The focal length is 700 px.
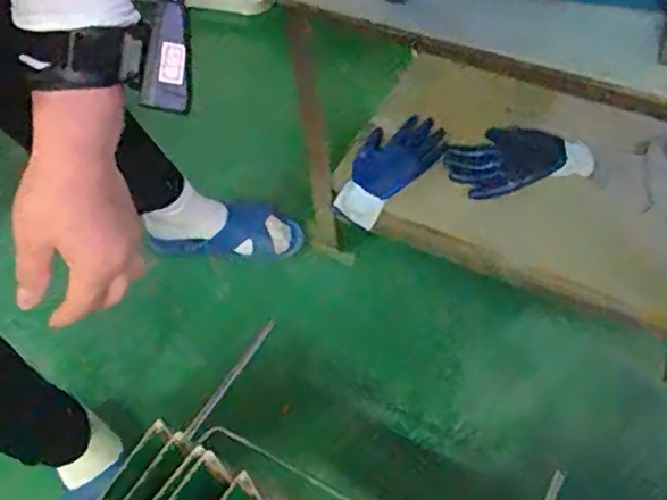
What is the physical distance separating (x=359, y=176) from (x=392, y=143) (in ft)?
0.287

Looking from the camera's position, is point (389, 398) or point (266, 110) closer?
point (389, 398)

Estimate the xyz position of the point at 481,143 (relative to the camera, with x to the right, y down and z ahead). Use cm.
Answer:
(23.6, -17.0, 111.2)

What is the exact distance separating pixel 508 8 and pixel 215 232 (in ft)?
2.096

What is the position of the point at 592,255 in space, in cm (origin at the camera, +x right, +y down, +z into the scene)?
(37.7, 0.7, 100.7)

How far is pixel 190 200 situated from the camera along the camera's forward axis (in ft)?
3.913

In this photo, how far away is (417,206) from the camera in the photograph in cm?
106.5

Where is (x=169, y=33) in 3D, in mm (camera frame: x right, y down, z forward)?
(-104, -138, 453)

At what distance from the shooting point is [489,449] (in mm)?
1001

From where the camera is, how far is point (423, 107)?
3.738 feet

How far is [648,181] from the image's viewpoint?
3.463 feet

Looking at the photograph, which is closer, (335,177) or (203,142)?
(335,177)

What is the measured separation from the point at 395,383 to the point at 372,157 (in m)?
0.353

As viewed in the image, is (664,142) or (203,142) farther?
(203,142)

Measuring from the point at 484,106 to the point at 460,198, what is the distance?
17.4 centimetres

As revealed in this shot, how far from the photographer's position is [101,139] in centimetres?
45.9

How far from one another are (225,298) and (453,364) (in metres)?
0.388

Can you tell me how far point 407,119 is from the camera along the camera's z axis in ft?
3.727

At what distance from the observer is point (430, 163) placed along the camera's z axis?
1.103 meters

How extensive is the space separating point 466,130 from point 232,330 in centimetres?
50.0

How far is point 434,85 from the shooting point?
3.749 feet
